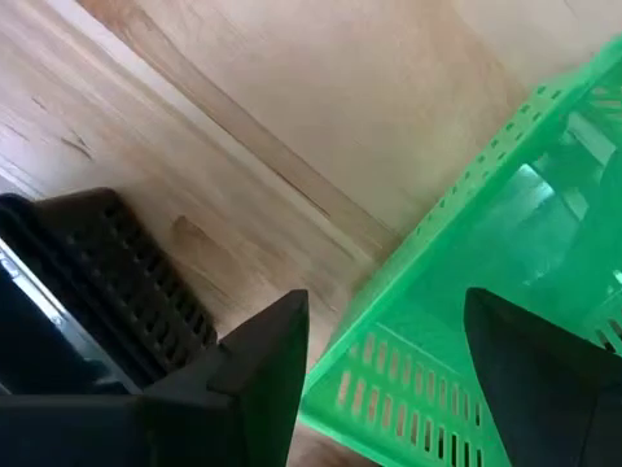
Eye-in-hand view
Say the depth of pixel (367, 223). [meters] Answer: Approximately 0.188 m.
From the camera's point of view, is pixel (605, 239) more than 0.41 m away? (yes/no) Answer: No.
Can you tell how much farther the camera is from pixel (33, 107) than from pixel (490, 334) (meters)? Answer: Approximately 0.107 m.
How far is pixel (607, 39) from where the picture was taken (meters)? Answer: Approximately 0.139 m.
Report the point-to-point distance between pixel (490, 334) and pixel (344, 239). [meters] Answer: Approximately 0.111 m.
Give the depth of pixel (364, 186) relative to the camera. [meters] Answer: Approximately 0.181 m.
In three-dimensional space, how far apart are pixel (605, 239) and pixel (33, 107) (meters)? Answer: Approximately 0.254 m.
